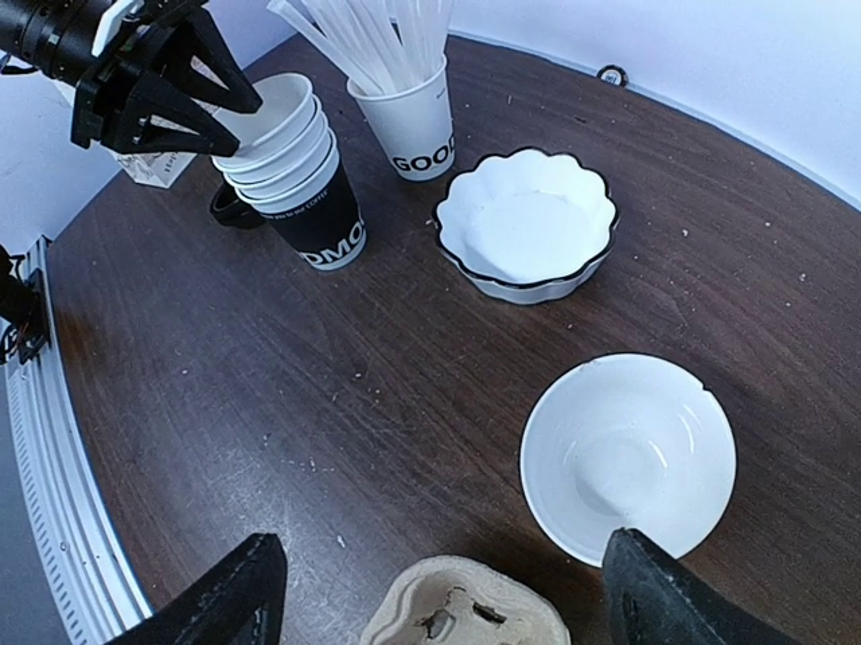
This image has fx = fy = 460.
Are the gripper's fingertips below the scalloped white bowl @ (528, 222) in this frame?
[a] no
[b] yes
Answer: [b]
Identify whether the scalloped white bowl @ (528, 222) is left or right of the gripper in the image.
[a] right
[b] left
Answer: [a]
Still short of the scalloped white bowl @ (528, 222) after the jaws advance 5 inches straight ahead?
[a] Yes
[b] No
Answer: [a]
